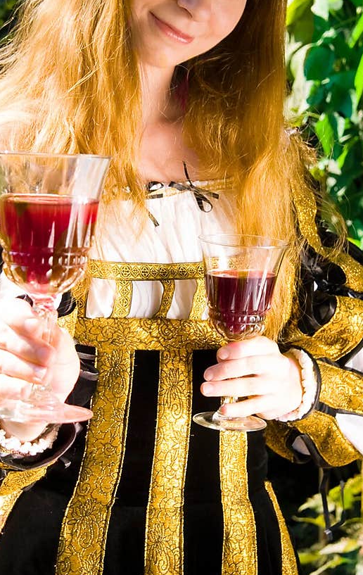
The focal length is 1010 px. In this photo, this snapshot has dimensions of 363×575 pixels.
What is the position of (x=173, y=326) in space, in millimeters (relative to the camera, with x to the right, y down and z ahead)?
(-12, 57, 1497)

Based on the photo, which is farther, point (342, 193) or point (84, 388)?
point (342, 193)

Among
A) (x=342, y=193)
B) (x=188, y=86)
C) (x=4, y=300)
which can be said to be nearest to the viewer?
(x=4, y=300)

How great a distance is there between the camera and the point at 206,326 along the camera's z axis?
1.51m

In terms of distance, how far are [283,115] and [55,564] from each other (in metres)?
0.86

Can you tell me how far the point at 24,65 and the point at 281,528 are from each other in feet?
2.81

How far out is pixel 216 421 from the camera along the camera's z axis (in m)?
1.35

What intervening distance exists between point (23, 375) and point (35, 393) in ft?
0.12

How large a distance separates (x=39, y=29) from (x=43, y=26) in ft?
0.04

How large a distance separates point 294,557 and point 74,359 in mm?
577

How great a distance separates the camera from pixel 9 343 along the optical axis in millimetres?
1204

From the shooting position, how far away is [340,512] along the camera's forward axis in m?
2.89

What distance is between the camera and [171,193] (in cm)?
160

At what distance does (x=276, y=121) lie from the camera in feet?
5.74

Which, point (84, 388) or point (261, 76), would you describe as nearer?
point (84, 388)

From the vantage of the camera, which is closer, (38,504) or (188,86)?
(38,504)

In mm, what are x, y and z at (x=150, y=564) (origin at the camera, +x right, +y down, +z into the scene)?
(-44, 393, 1444)

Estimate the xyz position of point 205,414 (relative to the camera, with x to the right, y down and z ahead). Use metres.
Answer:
(0.03, 0.18, 1.39)

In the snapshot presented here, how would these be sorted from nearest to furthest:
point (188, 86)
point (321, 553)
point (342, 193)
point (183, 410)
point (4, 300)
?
point (4, 300), point (183, 410), point (188, 86), point (342, 193), point (321, 553)

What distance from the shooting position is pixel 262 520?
61.1 inches

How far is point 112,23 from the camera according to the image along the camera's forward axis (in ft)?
5.01

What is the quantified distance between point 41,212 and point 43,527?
0.50m

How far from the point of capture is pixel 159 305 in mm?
1512
